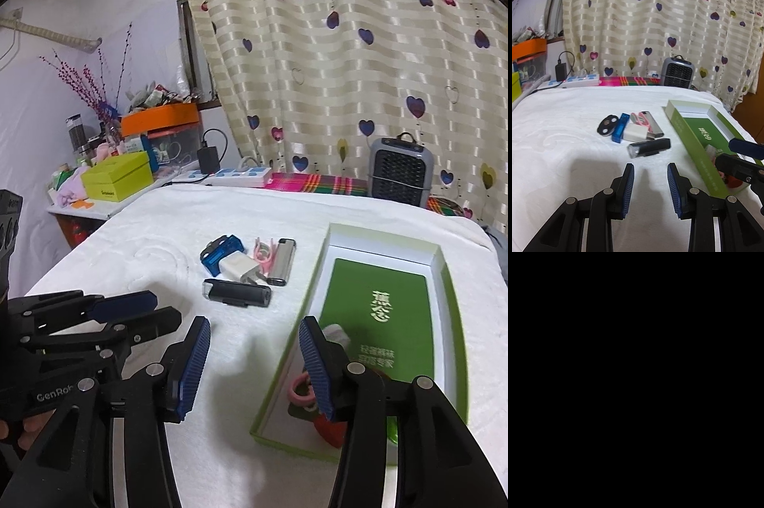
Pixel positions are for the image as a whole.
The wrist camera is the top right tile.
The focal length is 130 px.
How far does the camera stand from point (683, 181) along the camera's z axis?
0.274 ft

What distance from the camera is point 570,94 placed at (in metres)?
0.33

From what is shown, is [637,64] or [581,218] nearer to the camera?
[581,218]

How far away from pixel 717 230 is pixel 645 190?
0.404 ft

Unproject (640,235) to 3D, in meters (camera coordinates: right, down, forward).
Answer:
(0.000, 0.125, 0.105)

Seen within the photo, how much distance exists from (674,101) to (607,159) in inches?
7.89

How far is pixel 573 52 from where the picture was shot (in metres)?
0.52

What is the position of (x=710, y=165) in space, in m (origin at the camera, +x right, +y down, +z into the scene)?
(0.106, 0.057, 0.158)

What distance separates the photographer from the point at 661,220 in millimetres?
123

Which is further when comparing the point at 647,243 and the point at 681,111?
the point at 681,111

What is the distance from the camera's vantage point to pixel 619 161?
18.8 centimetres

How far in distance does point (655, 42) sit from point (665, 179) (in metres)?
0.64

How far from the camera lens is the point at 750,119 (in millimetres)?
727

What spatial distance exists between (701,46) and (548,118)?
844 mm

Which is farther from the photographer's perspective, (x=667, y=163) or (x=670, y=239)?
(x=667, y=163)

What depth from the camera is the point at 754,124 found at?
68.1 cm

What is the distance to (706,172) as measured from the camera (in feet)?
0.54
